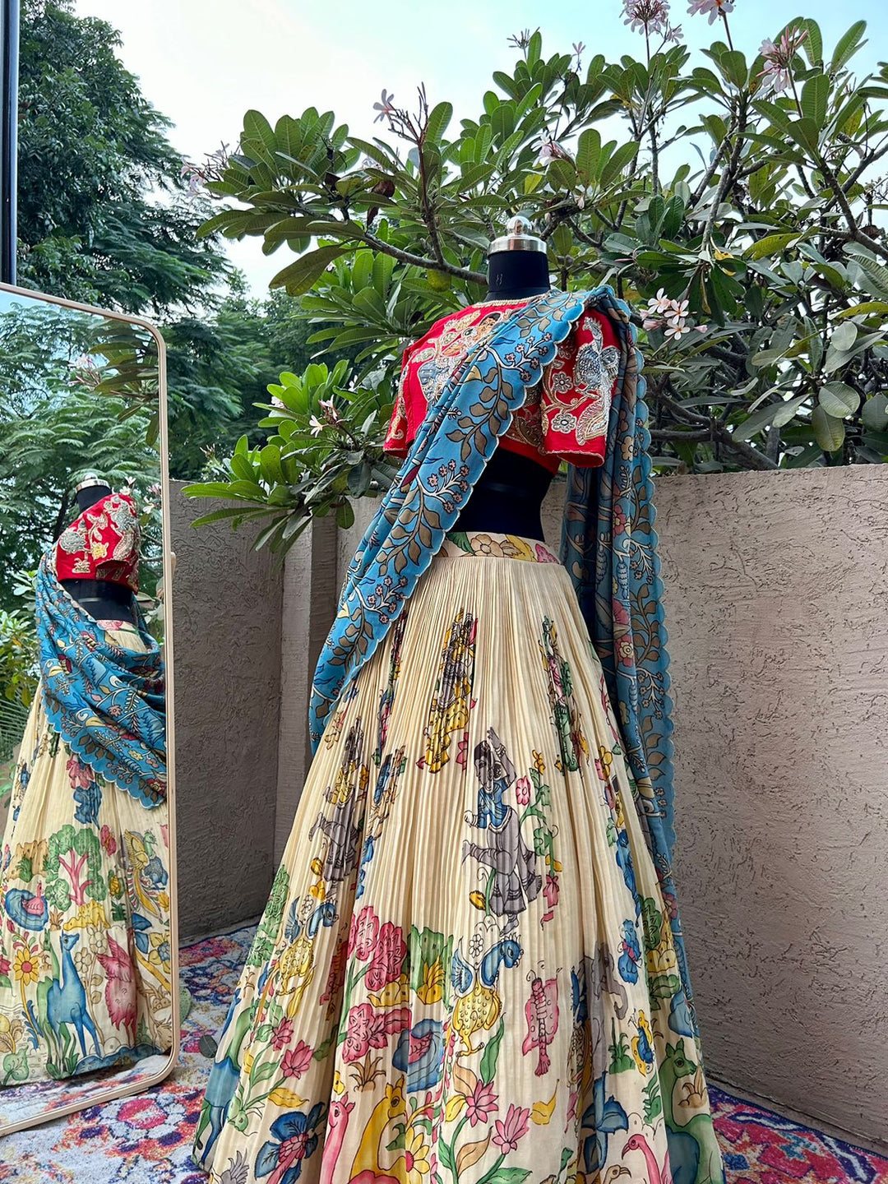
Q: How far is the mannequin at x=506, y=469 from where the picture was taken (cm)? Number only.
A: 232
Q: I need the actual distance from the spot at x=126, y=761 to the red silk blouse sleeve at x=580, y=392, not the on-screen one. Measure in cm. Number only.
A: 122
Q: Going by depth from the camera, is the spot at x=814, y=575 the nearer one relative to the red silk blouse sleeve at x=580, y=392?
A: No.
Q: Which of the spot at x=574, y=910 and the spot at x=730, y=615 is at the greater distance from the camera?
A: spot at x=730, y=615
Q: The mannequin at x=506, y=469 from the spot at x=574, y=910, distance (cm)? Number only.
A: 76
